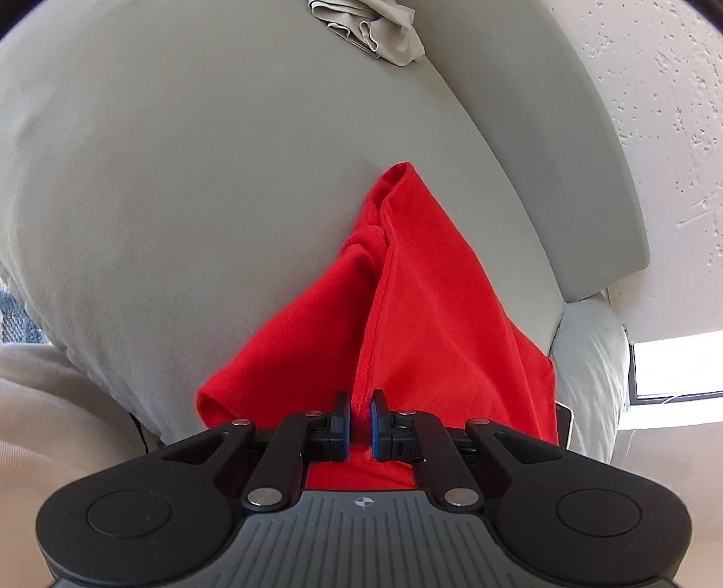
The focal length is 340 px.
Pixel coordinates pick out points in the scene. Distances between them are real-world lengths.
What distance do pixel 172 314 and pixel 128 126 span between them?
10.6 cm

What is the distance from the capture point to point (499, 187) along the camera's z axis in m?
0.482

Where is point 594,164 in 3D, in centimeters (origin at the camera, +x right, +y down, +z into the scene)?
(43.7, -29.0, 48.0)

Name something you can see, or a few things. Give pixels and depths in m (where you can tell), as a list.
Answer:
- grey sofa seat (190, 190): 0.149 m
- white textured wall (668, 91)
- crumpled beige garment (374, 27)
- red garment (420, 308)

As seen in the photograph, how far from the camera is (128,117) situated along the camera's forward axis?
0.122 m

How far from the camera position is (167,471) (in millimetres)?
61

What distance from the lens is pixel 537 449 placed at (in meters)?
0.078

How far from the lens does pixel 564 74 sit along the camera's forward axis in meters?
0.403

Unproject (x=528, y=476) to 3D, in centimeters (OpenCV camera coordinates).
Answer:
(3.7, 3.5, 6.3)

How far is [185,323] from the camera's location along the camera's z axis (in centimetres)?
14.4

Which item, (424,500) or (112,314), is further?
(112,314)

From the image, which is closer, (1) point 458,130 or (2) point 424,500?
(2) point 424,500

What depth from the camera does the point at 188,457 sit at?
0.074 meters

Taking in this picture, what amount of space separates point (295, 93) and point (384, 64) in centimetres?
18.4

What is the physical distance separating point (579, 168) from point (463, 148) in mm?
281

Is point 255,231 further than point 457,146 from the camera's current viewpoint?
No

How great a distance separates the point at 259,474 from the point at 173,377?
105mm

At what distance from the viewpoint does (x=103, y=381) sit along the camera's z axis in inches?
5.71
